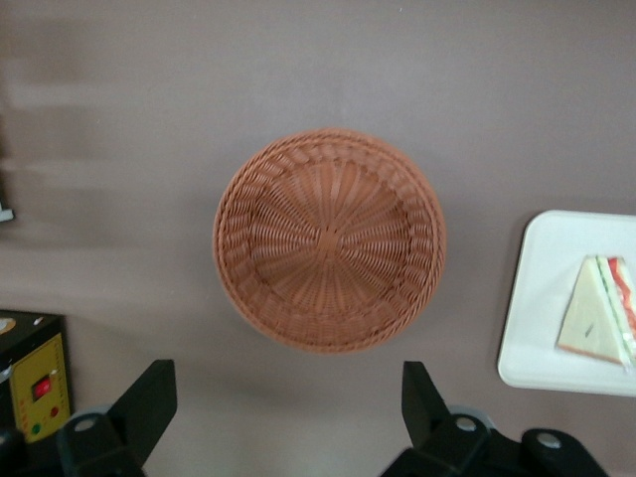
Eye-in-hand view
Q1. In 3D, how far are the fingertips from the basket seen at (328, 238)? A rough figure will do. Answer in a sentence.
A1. The basket seen at (328, 238) lies roughly 37 cm from the fingertips.

